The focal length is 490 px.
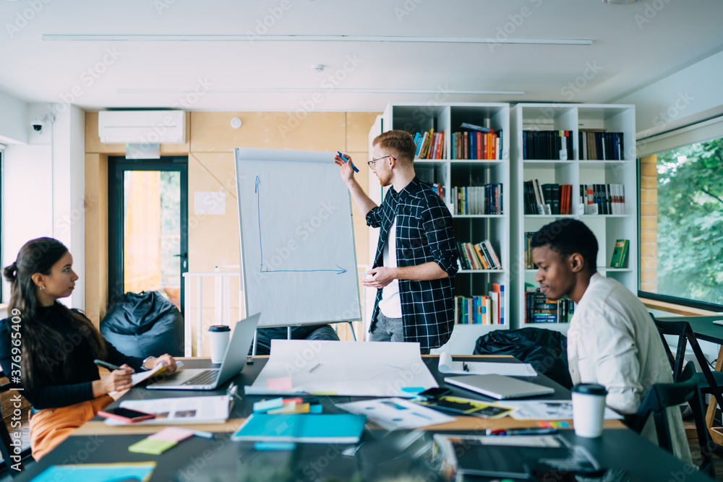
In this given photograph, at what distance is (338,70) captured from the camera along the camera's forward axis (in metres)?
3.69

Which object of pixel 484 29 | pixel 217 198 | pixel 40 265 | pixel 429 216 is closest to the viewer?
pixel 40 265

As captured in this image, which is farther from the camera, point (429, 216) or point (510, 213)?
point (510, 213)

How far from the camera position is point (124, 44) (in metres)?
3.14

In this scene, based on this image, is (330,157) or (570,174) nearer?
(330,157)

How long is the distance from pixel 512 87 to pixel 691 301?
2.26 meters

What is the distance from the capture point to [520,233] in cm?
405

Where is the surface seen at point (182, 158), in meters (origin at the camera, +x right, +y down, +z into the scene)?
(-1.80, -0.83, 4.96)

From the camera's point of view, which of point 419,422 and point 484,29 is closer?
point 419,422

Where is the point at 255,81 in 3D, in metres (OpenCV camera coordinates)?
(-0.84, -1.27, 3.92)

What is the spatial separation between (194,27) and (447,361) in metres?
2.46

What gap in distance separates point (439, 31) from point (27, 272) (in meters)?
2.53

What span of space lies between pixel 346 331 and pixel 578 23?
11.0 feet

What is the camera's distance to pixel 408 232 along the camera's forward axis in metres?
2.09

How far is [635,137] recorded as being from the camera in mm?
4352

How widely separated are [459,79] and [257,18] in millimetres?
1784

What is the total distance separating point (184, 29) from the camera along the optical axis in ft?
9.60

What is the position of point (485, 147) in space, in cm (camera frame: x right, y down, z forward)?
(102, -77, 407)

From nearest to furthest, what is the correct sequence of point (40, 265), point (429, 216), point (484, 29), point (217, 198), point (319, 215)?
1. point (40, 265)
2. point (429, 216)
3. point (319, 215)
4. point (484, 29)
5. point (217, 198)

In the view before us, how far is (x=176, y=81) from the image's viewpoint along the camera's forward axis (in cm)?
390

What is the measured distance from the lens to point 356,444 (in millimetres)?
1006

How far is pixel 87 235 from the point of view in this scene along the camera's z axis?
4.80m

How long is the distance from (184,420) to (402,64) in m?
3.04
